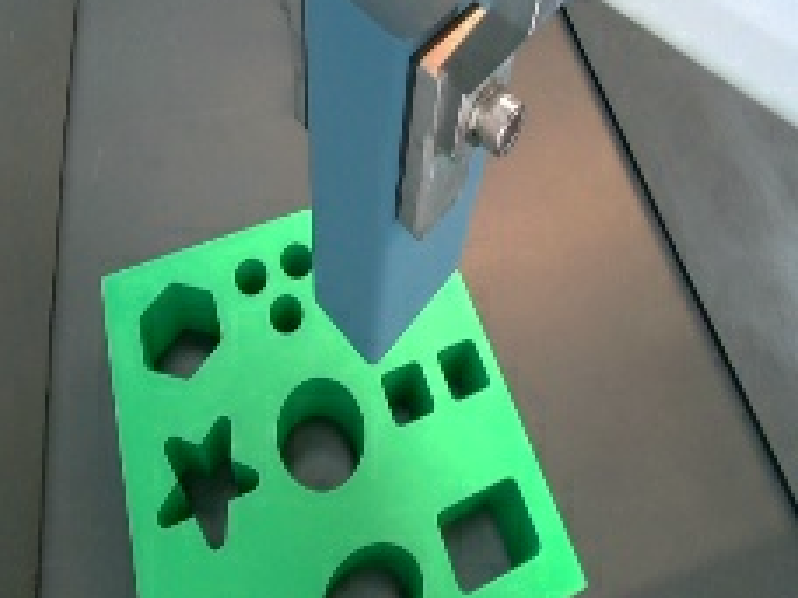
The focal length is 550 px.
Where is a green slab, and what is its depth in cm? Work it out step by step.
Pixel: (446, 456)
Endpoints: (128, 483), (524, 435)
Apparent span = sqrt((524 - 128)**2 + (483 - 435)**2) = 399 px
Actual span ~ 23.2 cm
Depth = focal length * actual span / apparent span = 550 * 23.2 / 399 = 32.0 cm
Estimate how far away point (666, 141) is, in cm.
47.7
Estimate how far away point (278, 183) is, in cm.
46.1
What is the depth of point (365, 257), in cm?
16.1
